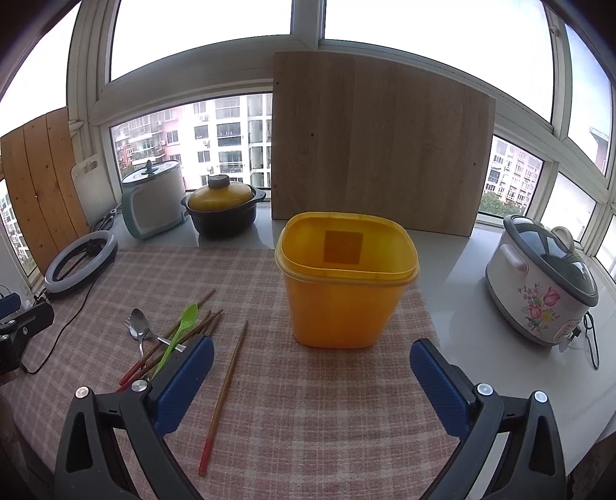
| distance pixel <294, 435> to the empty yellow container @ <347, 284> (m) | 0.17 |
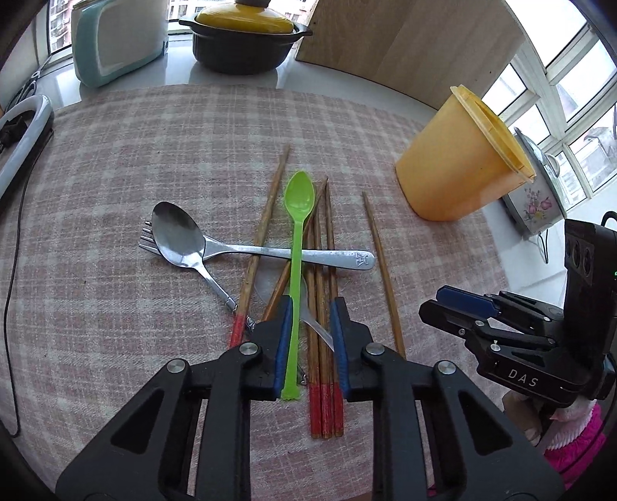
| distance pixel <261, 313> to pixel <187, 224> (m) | 0.08 |
